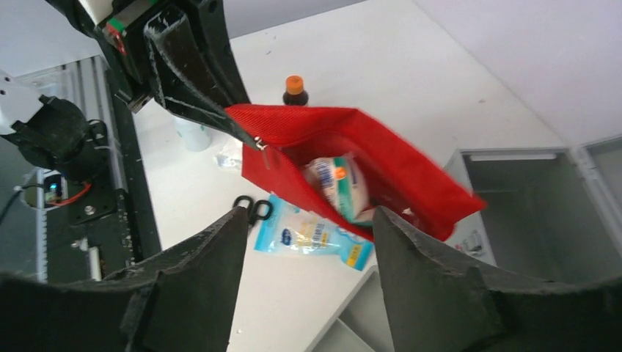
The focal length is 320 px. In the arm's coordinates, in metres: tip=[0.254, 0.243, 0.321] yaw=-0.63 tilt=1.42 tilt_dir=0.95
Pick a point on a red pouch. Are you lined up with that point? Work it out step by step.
Red pouch: pixel (305, 133)
Spot straight below the gripper: (321, 308)
Offset right in the picture: about -0.004 m
Offset up in the picture: about 0.075 m
Picture right, in the arm's axes = (cos(yaw), sin(yaw)) = (cos(-0.63), sin(-0.63)) = (0.808, -0.589)
Picture up, in the arm's axes = (-sin(yaw), cos(yaw)) = (0.589, 0.808)
Move = offset right * picture right + offset up * picture up = -0.004 * (0.808, -0.589) + 0.075 * (0.589, 0.808) = (0.041, 0.063) m
Goal = tip + move = (0.254, 0.243) + (0.041, 0.063) = (0.295, 0.306) m
Distance to move = sqrt(0.041^2 + 0.063^2) = 0.075 m
Lined up (within 0.02 m)? 0.075 >= 0.02, so no
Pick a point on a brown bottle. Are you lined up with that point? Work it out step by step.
Brown bottle: pixel (294, 97)
Spot straight below the gripper: (321, 308)
Offset right in the picture: about -0.037 m
Offset up in the picture: about 0.314 m
Picture right, in the arm's axes = (cos(yaw), sin(yaw)) = (cos(-0.63), sin(-0.63)) = (0.808, -0.589)
Picture up, in the arm's axes = (-sin(yaw), cos(yaw)) = (0.589, 0.808)
Move = offset right * picture right + offset up * picture up = -0.037 * (0.808, -0.589) + 0.314 * (0.589, 0.808) = (0.155, 0.276) m
Goal = tip + move = (0.254, 0.243) + (0.155, 0.276) = (0.409, 0.519) m
Distance to move = sqrt(0.155^2 + 0.276^2) = 0.317 m
Lined up (within 0.02 m)? 0.317 >= 0.02, so no
